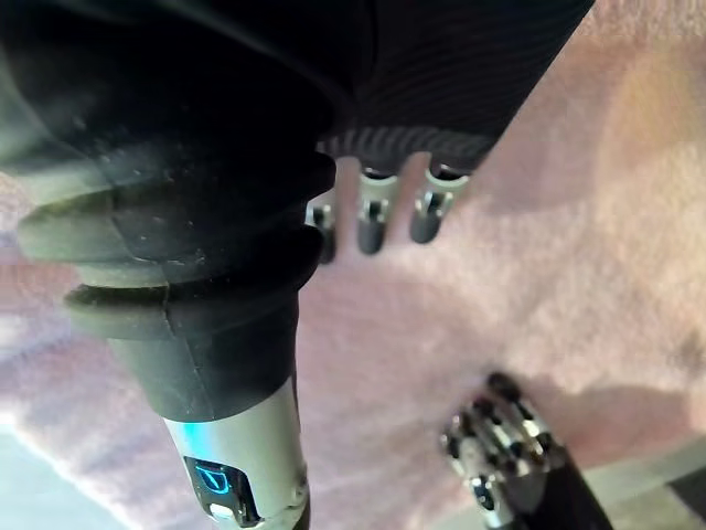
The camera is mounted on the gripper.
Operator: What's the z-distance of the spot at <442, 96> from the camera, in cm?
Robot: 7.9 cm
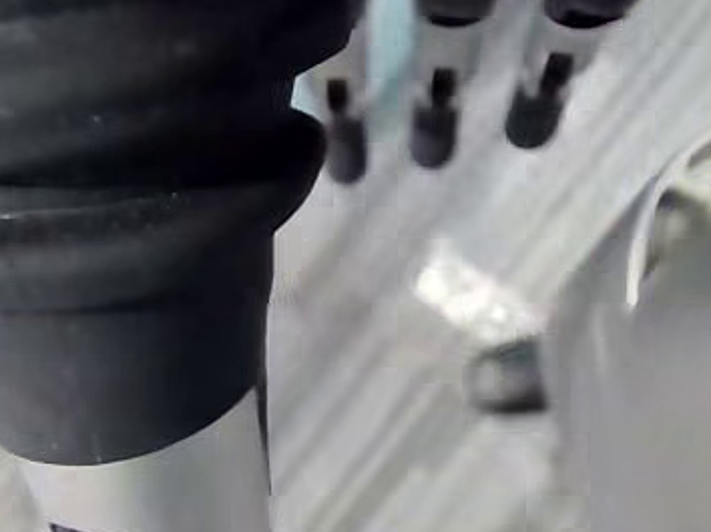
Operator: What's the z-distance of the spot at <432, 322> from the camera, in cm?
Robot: 61.4 cm
